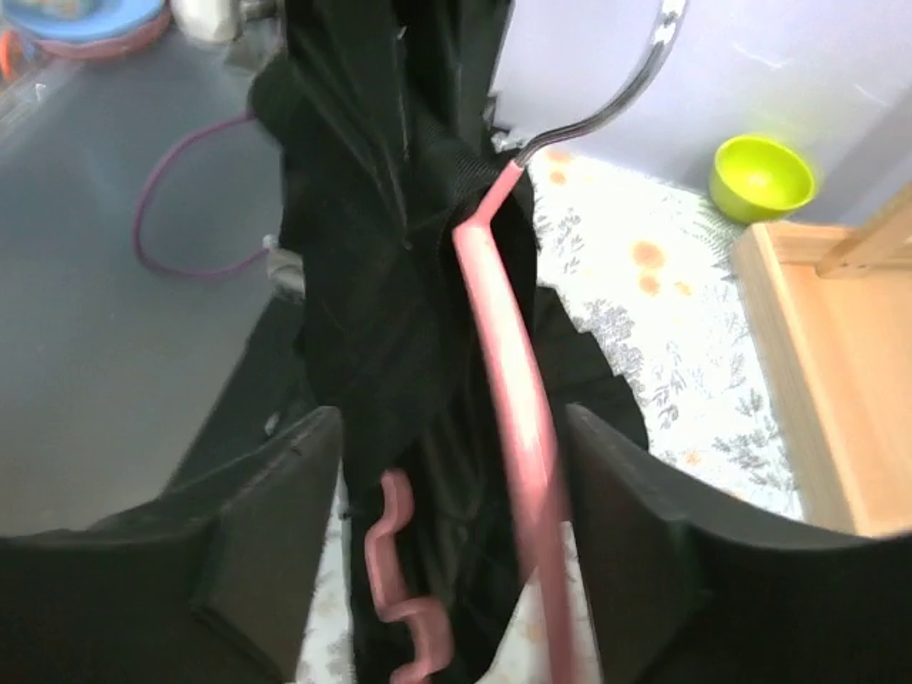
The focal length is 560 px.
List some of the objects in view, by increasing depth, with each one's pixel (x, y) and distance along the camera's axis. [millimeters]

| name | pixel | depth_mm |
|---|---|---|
| wooden tray | [830, 308] | 596 |
| green bowl | [754, 178] | 650 |

